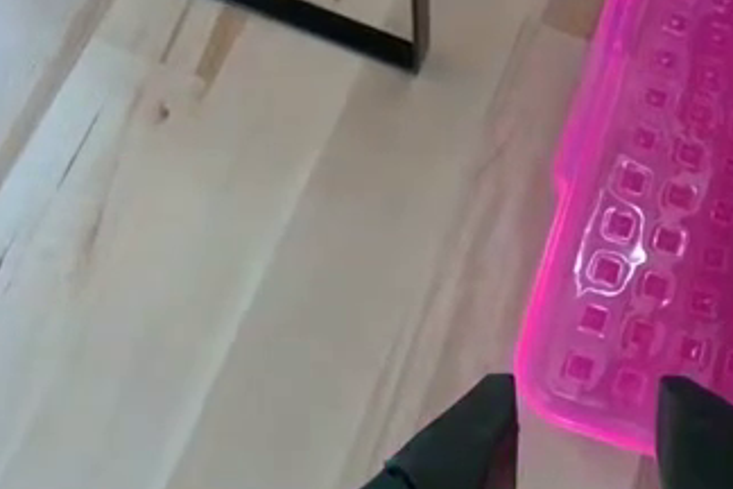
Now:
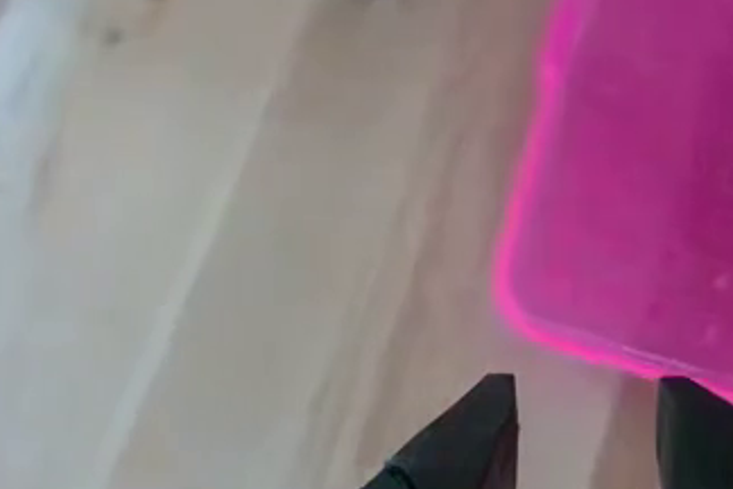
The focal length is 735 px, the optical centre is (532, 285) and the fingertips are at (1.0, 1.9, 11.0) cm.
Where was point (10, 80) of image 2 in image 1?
[64, 150]
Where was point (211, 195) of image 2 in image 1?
[249, 266]
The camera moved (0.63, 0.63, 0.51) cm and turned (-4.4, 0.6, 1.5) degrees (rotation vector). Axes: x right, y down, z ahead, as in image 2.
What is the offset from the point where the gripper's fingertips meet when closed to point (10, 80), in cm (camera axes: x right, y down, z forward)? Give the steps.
Match in image 1: (64, 150)
Lens distortion: small
Corrected for the turn = (64, 150) rotated by (4.4, -0.6, -1.5) degrees = (41, 102)
Parallax in x = 41 - 10 = 31 px
Pixels from centre = 41 - 532 = -491 px
Depth = (focal length * move right - pixels from centre * move ahead) / parallax = (735 * 0.63 - (-491) * 0.51) / 31 = (463.05 - (-250.41)) / 31 = 713.46 / 31 = 23.0 cm
Right of the camera: about -16.6 cm
Down from the camera: about -6.5 cm
From the fingertips = (right, down, depth) - fingertips = (-16.6, -6.5, 23.0) - (1.0, 1.9, 11.0) = (-17.6, -8.4, 12.0) cm
Between the fingers? no
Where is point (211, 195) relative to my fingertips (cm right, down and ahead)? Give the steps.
Match in image 1: (249, 266)
Lens distortion: small
Corrected for the turn = (249, 266) rotated by (4.4, -0.6, -1.5) degrees = (238, 217)
Parallax in x = 238 - 211 = 27 px
Pixels from centre = 238 - 532 = -294 px
Depth = (focal length * move right - pixels from centre * move ahead) / parallax = (735 * 0.63 - (-294) * 0.51) / 27 = (463.05 - (-149.94)) / 27 = 612.99 / 27 = 22.7 cm
Right of the camera = (x - centre x) * depth / focal length = (211 - 532) * 22.7 / 735 = -9.9 cm
Down from the camera = (y - centre y) * depth / focal length = (195 - 285) * 22.7 / 735 = -2.8 cm
From the fingertips = (right, down, depth) - fingertips = (-9.9, -2.8, 22.7) - (1.0, 1.9, 11.0) = (-10.9, -4.7, 11.7) cm
Between the fingers? no
